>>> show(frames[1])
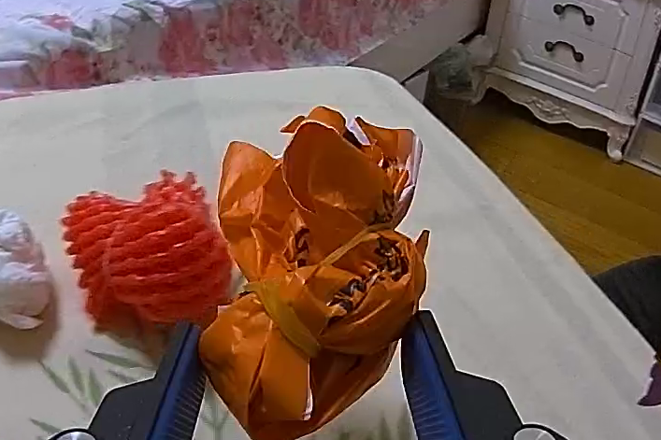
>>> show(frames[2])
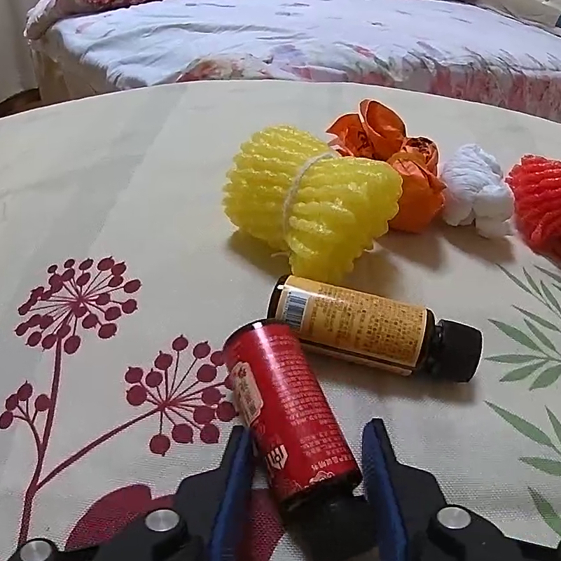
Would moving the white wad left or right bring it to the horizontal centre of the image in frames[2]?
left
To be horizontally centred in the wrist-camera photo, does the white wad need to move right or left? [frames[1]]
right
